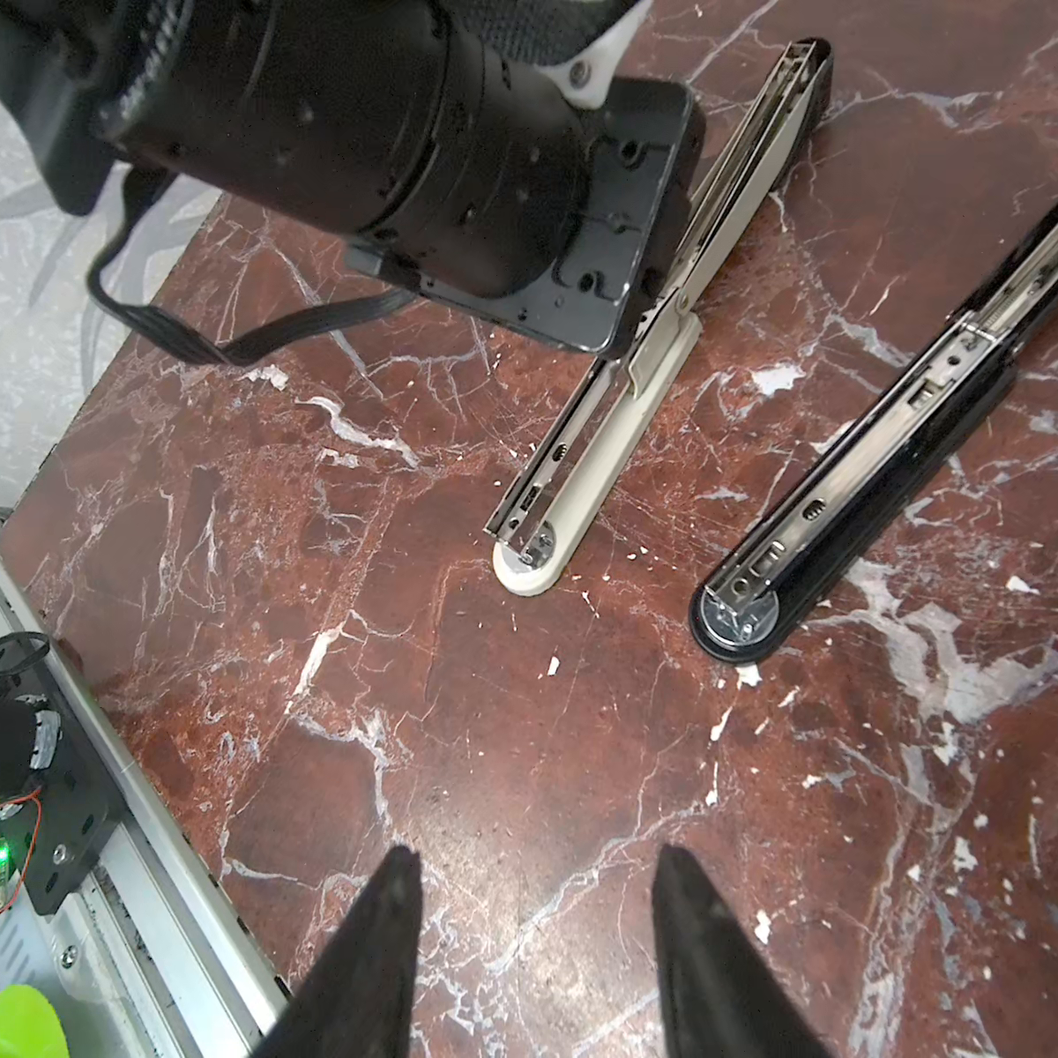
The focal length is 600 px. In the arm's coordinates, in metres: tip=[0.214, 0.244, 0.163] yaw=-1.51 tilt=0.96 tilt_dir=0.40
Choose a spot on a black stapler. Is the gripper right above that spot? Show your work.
Black stapler: at (987, 365)
Spot straight below the gripper: (701, 839)
Error right in the image: about 0.123 m
Error up in the image: about 0.145 m
Image right, in the arm's axes = (cos(yaw), sin(yaw)) = (cos(-1.51), sin(-1.51)) = (0.061, -0.998)
Image up, in the arm's axes = (-sin(yaw), cos(yaw)) = (0.998, 0.061)
Move = error right * image right + error up * image up = 0.123 * (0.061, -0.998) + 0.145 * (0.998, 0.061) = (0.152, -0.114) m
New position = tip + move = (0.214, 0.244) + (0.152, -0.114) = (0.366, 0.130) m
Length of the move = sqrt(0.152^2 + (-0.114)^2) = 0.190 m
Lined up (within 0.02 m)? 0.190 >= 0.02, so no
